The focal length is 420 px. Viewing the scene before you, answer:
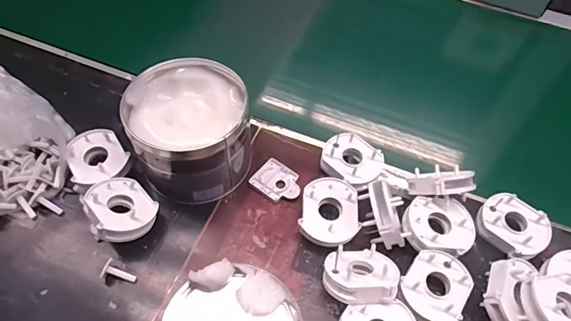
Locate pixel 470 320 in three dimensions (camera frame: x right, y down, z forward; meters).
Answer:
(0.182, 0.158, 0.413)

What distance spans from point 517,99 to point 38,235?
0.91 metres

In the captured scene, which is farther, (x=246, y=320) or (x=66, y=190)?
(x=66, y=190)

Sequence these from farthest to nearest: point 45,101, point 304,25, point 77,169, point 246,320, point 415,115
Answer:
point 415,115 > point 304,25 > point 45,101 > point 77,169 > point 246,320

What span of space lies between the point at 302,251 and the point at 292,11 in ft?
1.90

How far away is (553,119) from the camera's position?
0.85m

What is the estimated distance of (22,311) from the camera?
0.41 m

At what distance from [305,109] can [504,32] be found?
0.48 metres

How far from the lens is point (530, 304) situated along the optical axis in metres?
0.38

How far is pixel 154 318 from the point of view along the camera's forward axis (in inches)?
15.77

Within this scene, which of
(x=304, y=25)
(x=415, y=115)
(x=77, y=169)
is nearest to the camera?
(x=77, y=169)

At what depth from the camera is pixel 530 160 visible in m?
0.90

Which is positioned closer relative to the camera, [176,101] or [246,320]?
[246,320]

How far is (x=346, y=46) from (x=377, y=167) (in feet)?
1.67

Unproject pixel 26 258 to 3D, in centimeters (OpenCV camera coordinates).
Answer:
(-26.9, 10.1, 43.4)

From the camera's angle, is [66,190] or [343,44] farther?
[343,44]

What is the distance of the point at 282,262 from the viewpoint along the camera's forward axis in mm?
441

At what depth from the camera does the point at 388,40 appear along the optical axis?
3.021ft

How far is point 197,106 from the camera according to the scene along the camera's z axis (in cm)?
46.9

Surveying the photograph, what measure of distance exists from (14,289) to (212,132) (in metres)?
0.25

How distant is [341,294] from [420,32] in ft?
2.22

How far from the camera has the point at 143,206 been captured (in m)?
0.43

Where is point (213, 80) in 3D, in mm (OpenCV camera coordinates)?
(-82, -91, 475)
